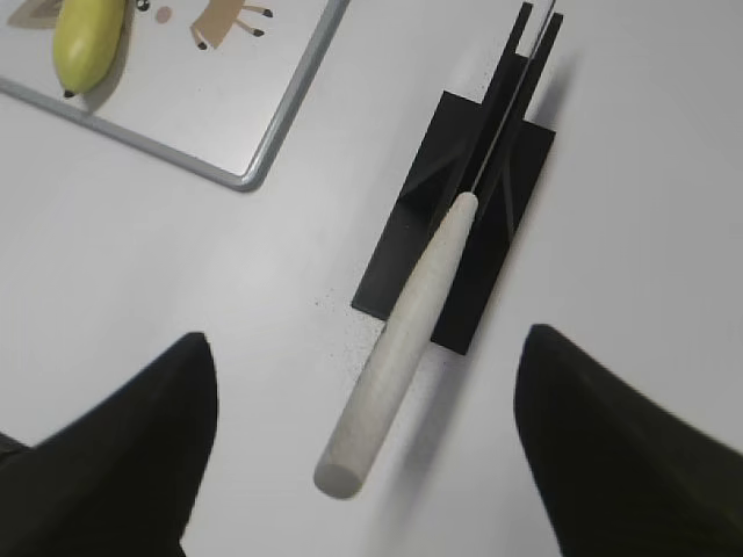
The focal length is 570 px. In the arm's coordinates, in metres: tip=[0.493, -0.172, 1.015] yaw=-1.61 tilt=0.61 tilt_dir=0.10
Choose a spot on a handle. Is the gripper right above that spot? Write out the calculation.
Handle: pixel (401, 349)
Spot straight below the gripper: (388, 369)
Gap right in the image ≈ 0.005 m
Gap up in the image ≈ 0.007 m
Image right, in the arm's axes = (cos(yaw), sin(yaw)) = (cos(-1.61), sin(-1.61)) = (-0.039, -0.999)
Image up, in the arm's axes = (-sin(yaw), cos(yaw)) = (0.999, -0.039)
Move = gap right × image right + gap up × image up = 0.005 × (-0.039, -0.999) + 0.007 × (0.999, -0.039) = (0.007, -0.005) m
Goal = tip + move = (0.493, -0.172) + (0.007, -0.005) = (0.500, -0.177) m
Distance to move = √(0.007² + (-0.005)²) = 0.009 m
Lined up (within 0.02 m)? 0.009 < 0.02, so yes
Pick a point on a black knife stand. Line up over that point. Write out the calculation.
Black knife stand: pixel (504, 241)
Spot straight below the gripper: (388, 369)
Gap right in the image ≈ 0.066 m
Gap up in the image ≈ 0.075 m
Image right, in the arm's axes = (cos(yaw), sin(yaw)) = (cos(-1.61), sin(-1.61)) = (-0.039, -0.999)
Image up, in the arm's axes = (-sin(yaw), cos(yaw)) = (0.999, -0.039)
Move = gap right × image right + gap up × image up = 0.066 × (-0.039, -0.999) + 0.075 × (0.999, -0.039) = (0.072, -0.069) m
Goal = tip + move = (0.493, -0.172) + (0.072, -0.069) = (0.565, -0.241) m
Distance to move = √(0.072² + (-0.069)²) = 0.100 m
Already lined up (within 0.02 m)? 0.100 ≥ 0.02, so no
